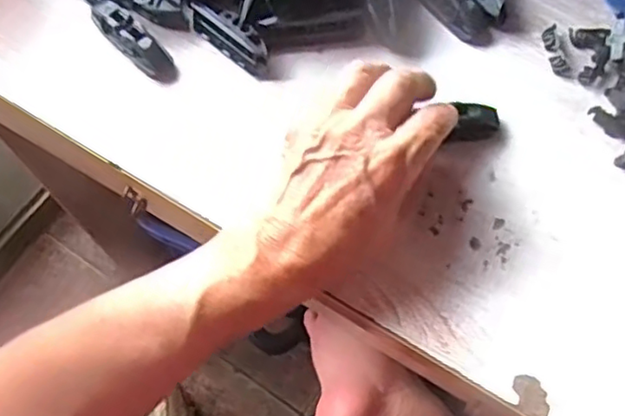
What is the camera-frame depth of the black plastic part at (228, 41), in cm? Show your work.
Opposite edges: (189, 6), (267, 65)
Physical size across the view ≈ 6.6 cm
Apparent size = √((267 − 189)² + (65 − 6)²) = 98 px
Focal length ≈ 640 px
Depth = focal length × physical size ÷ apparent size = 640 × 6.6 ÷ 98 = 43.1 cm
